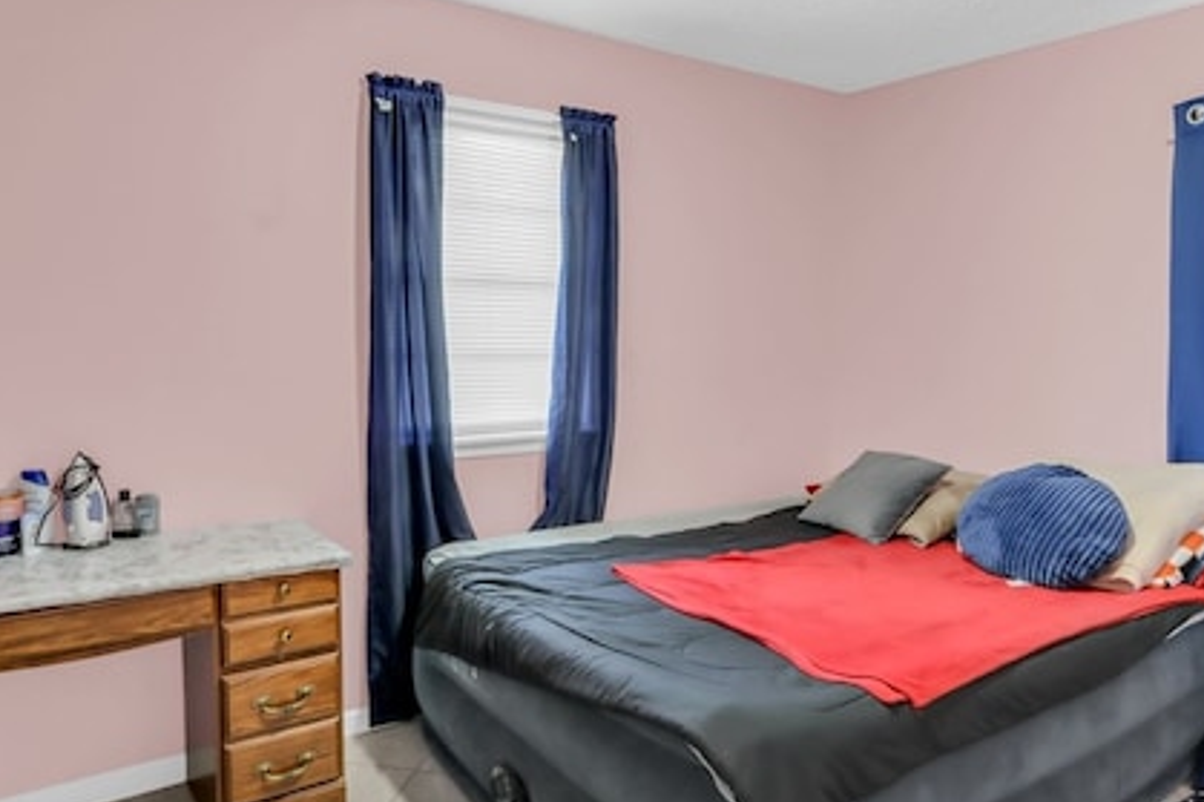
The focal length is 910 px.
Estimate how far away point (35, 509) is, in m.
2.383
